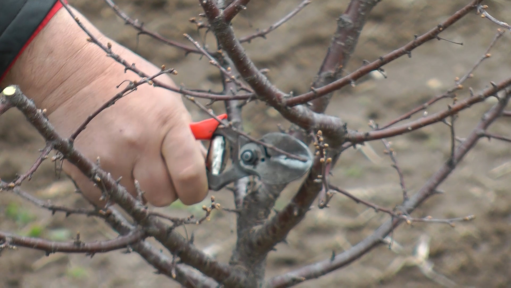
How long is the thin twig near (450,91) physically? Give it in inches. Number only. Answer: 4
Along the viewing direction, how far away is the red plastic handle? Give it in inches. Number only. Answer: 20
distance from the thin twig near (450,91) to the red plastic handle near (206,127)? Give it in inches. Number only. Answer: 7
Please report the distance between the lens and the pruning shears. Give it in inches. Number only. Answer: 20
